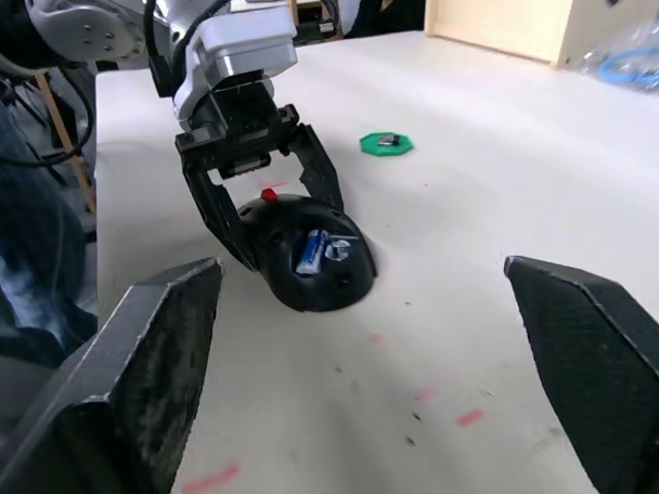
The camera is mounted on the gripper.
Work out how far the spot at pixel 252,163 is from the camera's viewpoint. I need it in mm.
281 millimeters

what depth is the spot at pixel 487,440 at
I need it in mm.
161 millimeters

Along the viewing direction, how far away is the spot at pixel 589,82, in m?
0.552 meters

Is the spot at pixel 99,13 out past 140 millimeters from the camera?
yes

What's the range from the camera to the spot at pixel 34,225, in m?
0.822 meters

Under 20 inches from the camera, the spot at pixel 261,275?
yes

